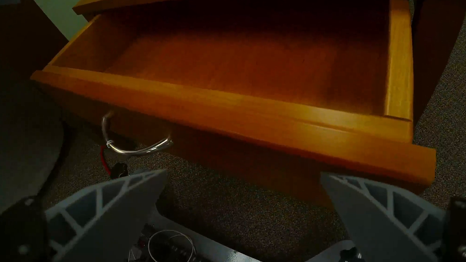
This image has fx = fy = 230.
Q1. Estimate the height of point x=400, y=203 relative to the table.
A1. 0.0 inches

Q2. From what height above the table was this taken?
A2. 3.3 inches

